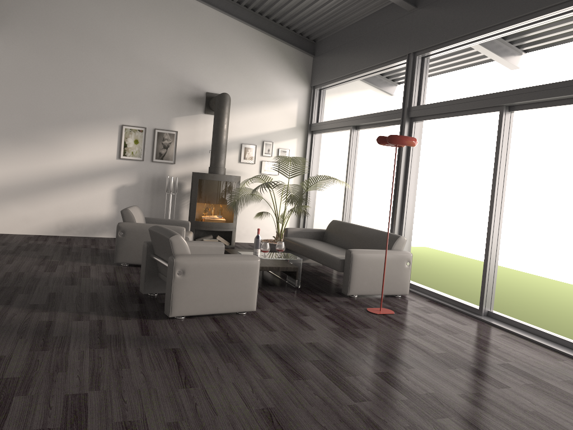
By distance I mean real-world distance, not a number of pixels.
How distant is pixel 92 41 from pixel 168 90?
1419mm

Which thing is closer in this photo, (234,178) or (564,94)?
(564,94)

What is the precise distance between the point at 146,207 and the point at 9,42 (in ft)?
10.9

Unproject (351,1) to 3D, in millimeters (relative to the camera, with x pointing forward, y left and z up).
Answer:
(7534, -982, 2943)

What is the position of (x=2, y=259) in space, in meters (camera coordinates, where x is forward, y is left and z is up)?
(5.94, 3.40, -0.76)

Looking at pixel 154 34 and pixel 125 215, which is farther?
pixel 154 34

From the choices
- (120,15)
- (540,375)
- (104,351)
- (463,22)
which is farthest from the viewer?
(120,15)

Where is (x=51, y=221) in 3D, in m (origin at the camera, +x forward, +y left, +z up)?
(8.08, 3.83, -0.42)

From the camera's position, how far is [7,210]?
7.84m

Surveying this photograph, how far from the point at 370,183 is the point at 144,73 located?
486 centimetres

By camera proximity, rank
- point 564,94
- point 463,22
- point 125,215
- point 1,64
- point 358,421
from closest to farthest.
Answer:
point 358,421 → point 564,94 → point 463,22 → point 125,215 → point 1,64

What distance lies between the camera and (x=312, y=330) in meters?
4.23

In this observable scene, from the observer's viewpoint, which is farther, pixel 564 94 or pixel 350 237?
pixel 350 237

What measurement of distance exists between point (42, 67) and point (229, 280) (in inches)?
221

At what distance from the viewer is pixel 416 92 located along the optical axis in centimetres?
654

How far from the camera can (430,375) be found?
344cm

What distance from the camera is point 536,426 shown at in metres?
2.81

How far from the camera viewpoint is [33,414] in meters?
2.45

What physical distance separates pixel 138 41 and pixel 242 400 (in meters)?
7.10

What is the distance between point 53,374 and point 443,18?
549 cm

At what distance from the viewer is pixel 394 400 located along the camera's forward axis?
299 cm

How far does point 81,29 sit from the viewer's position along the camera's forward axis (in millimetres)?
8057

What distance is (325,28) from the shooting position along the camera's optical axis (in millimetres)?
8772
